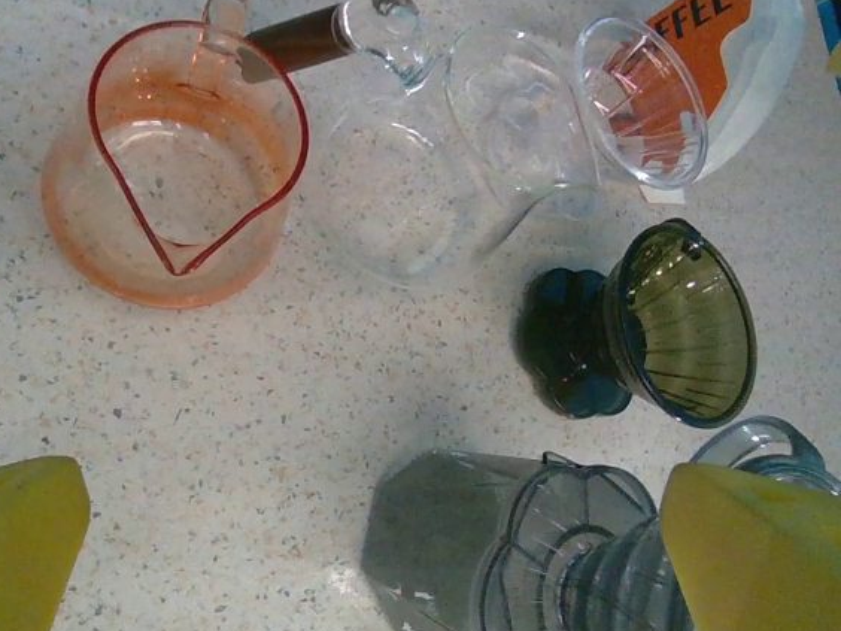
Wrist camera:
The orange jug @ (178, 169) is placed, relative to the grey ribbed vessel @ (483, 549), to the left in this shot.
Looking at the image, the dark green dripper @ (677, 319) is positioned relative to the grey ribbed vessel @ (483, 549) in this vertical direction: up.
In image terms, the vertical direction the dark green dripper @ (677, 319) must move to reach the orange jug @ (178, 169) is up.
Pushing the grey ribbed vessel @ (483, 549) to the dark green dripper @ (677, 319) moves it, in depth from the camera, farther
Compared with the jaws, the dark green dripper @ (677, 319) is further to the right in the image.
